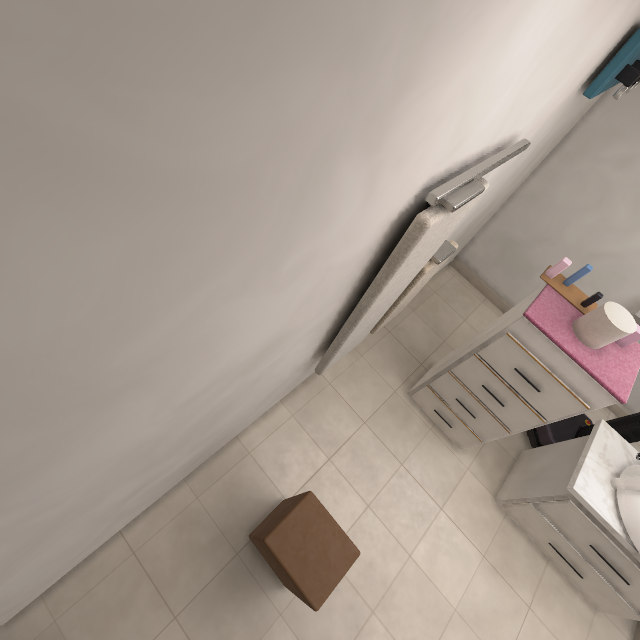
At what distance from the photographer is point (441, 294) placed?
3.584 m

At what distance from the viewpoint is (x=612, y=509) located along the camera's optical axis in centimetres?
198.0

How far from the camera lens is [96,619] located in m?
1.755

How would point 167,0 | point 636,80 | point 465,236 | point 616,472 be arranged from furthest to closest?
1. point 465,236
2. point 616,472
3. point 636,80
4. point 167,0

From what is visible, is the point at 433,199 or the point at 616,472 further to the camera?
the point at 616,472

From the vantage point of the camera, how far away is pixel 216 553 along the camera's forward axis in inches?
79.43

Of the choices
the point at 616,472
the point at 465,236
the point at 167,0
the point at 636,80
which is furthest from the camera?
the point at 465,236

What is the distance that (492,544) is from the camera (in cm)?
246.0

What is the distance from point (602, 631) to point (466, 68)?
353.3 cm

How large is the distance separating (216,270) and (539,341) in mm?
1811

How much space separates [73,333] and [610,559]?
2996 mm

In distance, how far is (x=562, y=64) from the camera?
1.175 meters

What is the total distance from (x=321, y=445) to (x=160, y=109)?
242.7 cm

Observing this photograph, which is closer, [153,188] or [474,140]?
[153,188]

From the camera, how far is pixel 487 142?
4.104ft

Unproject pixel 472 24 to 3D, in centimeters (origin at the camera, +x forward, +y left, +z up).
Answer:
(60.8, -26.9, 52.2)

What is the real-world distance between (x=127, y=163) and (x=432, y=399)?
8.709 ft

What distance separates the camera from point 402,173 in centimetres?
90.3

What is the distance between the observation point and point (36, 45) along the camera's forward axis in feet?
0.798

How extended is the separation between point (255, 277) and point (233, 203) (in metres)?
0.252

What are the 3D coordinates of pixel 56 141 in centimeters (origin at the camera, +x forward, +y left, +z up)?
(29.6, 22.7, 15.4)

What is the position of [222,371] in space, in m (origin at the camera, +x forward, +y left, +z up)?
(1.094, 0.310, -0.164)

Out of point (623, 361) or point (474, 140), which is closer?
point (474, 140)
